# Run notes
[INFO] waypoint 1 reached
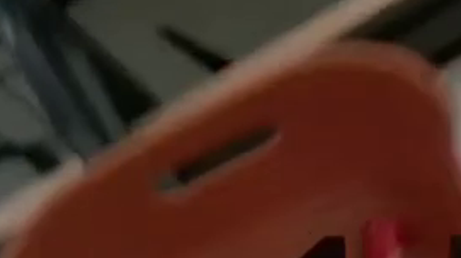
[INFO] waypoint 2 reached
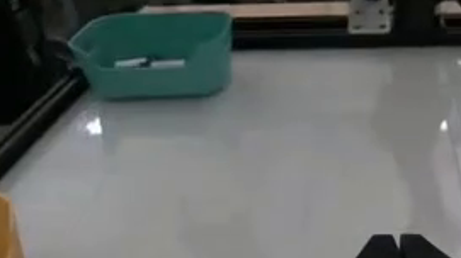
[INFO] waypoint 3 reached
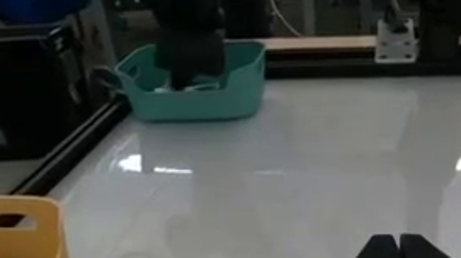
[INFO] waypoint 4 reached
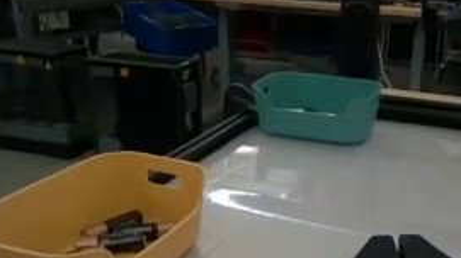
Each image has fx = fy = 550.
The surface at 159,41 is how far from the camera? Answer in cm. 367.2 cm
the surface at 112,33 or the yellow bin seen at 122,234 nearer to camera The yellow bin seen at 122,234
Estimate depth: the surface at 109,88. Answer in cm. 289.1 cm
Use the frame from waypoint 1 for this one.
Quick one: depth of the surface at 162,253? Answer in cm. 14.8 cm
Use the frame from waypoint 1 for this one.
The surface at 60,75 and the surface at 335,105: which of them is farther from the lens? The surface at 60,75
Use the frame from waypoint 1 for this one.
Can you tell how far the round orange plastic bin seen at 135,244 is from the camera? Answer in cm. 14.2 cm
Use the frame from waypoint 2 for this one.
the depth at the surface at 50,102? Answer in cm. 58.6 cm
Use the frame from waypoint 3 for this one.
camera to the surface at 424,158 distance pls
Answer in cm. 47.4 cm
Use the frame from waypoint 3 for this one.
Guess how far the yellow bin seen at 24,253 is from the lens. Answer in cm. 40.1 cm
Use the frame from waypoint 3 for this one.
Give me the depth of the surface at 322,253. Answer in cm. 38.0 cm
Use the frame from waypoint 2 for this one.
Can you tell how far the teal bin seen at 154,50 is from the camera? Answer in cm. 65.4 cm
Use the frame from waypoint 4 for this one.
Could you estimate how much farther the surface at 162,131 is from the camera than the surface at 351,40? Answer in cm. 93.6 cm
